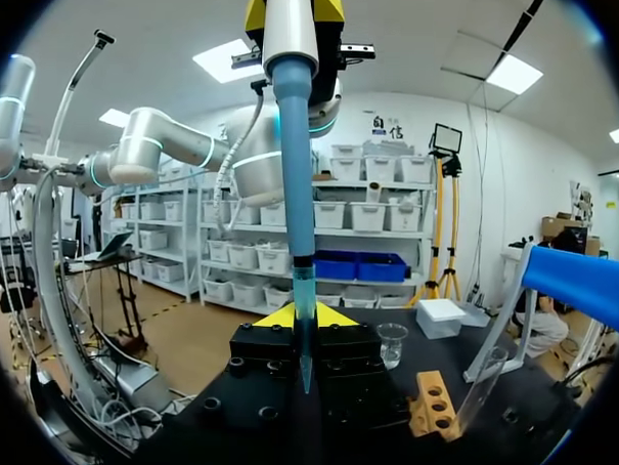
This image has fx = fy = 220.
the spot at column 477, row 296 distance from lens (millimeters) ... 1963
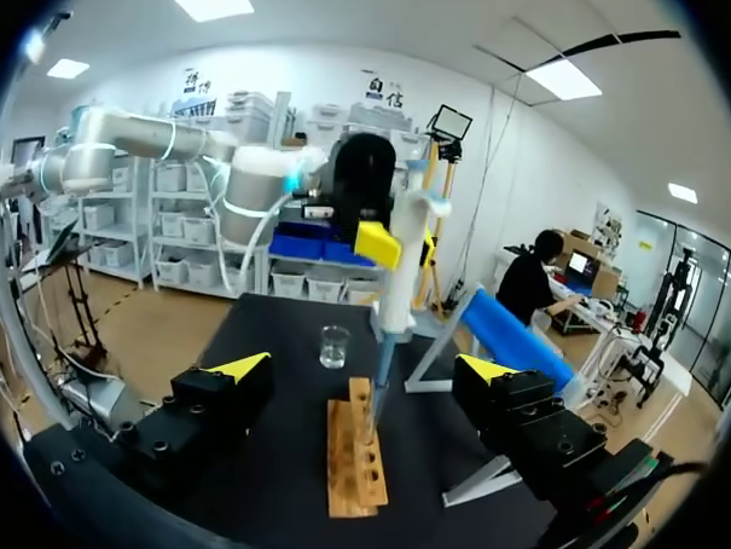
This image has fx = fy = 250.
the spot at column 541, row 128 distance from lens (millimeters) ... 2230
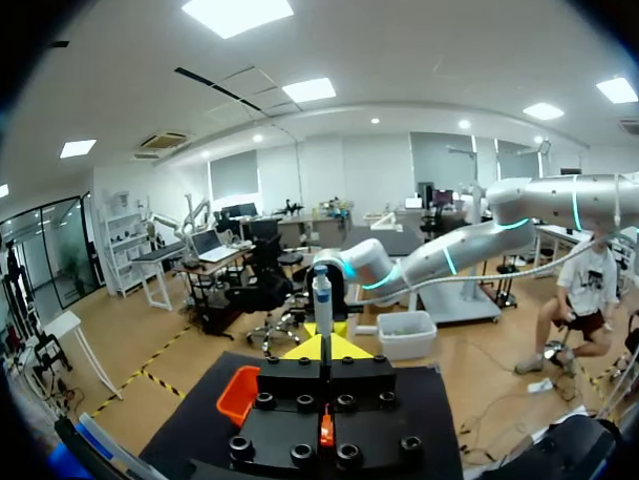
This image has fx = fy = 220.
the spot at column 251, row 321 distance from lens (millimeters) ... 2169
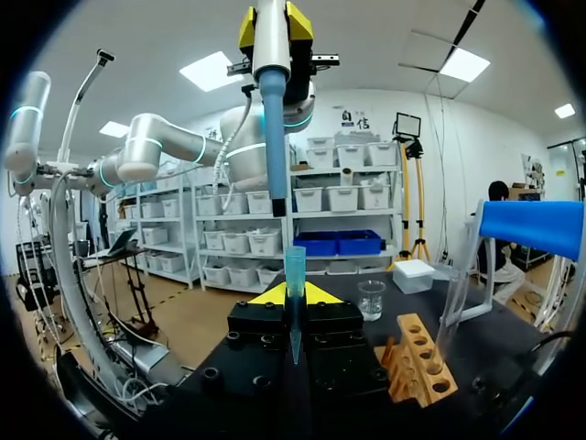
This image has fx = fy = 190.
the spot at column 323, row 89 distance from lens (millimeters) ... 2265
